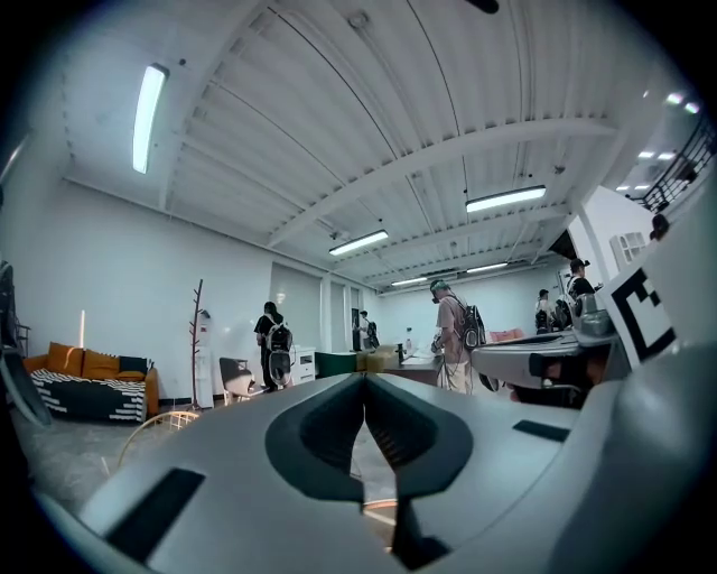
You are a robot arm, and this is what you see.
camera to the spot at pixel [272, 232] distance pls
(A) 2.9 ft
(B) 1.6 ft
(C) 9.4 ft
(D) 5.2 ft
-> (C)
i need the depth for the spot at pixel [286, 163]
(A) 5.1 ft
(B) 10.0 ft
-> (A)
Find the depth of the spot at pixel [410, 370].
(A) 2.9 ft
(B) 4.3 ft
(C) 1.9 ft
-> (B)
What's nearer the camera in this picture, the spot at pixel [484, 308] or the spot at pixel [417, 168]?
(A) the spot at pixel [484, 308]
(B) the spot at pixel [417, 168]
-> (B)
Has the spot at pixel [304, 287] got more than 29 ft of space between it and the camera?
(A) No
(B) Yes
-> (A)
